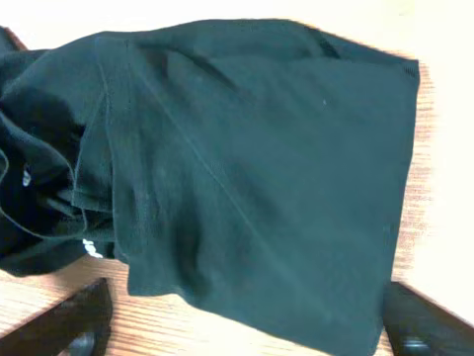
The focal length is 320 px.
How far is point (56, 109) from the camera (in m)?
0.22
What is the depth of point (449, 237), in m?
0.19
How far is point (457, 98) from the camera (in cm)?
17.5
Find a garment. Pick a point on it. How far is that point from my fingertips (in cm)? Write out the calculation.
Where the fingertips would meet: at (252, 294), depth ≈ 9.5 cm
Garment: at (196, 143), depth ≈ 20.6 cm
Ahead = object depth - fingertip depth = 20.6 - 9.5 = 11.1 cm
Right of the fingertips ≈ -3.7 cm
Down from the fingertips ≈ -5.6 cm
Total distance = sqrt(ahead^2 + right^2 + down^2) = sqrt(11.1^2 + (-3.7)^2 + (-5.6)^2) = 13.0 cm
